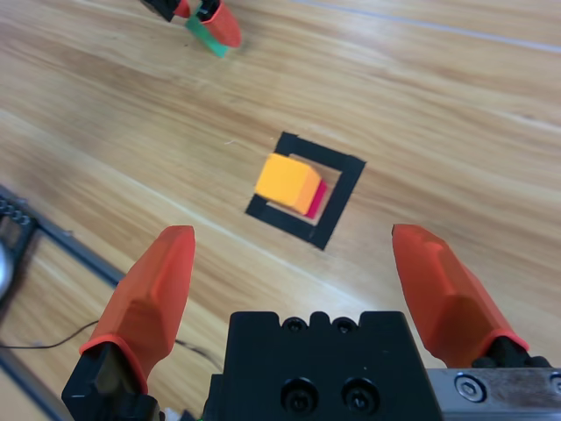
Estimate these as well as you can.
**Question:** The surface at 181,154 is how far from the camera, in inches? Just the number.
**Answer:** 17

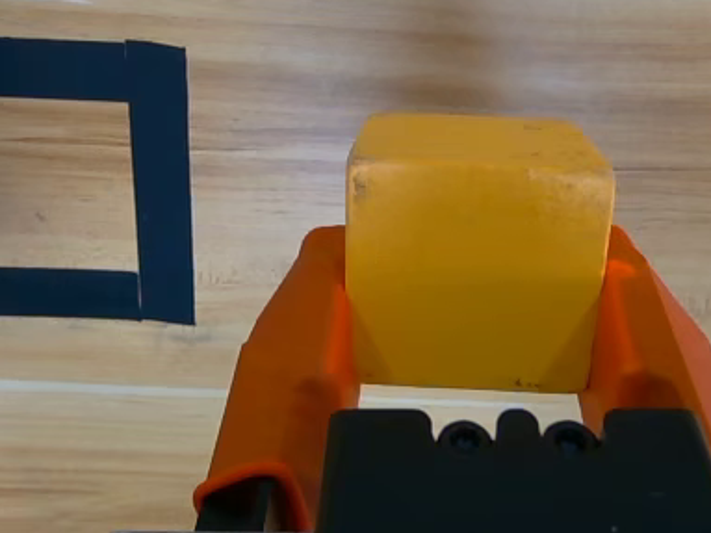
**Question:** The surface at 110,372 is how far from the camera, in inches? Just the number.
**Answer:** 12

